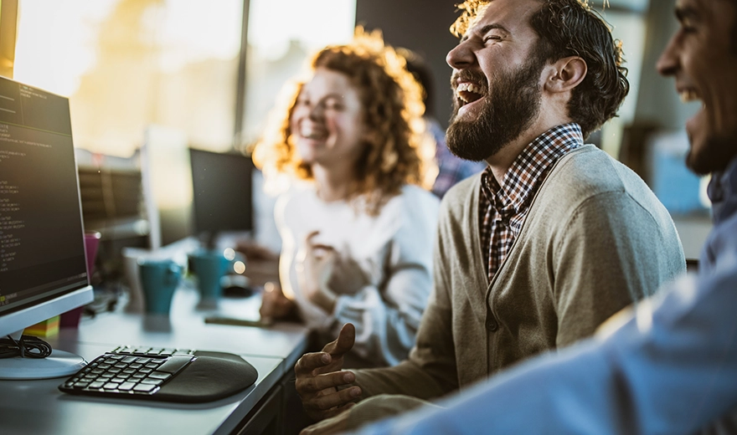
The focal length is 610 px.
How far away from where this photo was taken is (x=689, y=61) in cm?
72

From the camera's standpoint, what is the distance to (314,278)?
1.76 meters

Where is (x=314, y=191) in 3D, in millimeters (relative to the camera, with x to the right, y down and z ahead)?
(-186, -91, 2102)

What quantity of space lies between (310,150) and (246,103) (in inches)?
129

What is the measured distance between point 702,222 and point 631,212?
19.2 inches

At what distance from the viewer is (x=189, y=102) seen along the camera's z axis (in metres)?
4.68

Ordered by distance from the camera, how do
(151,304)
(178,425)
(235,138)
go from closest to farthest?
(178,425) → (151,304) → (235,138)

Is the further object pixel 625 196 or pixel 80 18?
pixel 80 18

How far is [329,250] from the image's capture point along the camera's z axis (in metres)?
1.80

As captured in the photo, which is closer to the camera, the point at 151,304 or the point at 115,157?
the point at 151,304

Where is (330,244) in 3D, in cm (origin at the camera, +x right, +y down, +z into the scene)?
(-11, 8, 182)

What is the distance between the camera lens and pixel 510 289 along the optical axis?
3.37 ft

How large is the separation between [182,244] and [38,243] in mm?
1153

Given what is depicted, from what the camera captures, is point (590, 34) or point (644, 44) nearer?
point (590, 34)

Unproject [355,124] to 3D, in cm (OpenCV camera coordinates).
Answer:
(-4, -30, 199)

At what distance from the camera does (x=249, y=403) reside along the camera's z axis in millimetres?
1010

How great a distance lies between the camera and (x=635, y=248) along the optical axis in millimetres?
825

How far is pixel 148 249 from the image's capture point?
218cm

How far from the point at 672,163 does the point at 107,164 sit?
343 cm

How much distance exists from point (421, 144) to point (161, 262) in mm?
981

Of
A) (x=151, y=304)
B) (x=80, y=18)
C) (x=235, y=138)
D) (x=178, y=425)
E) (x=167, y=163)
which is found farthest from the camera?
(x=235, y=138)

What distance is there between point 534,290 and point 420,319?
0.71 meters

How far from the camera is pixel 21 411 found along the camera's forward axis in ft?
2.90
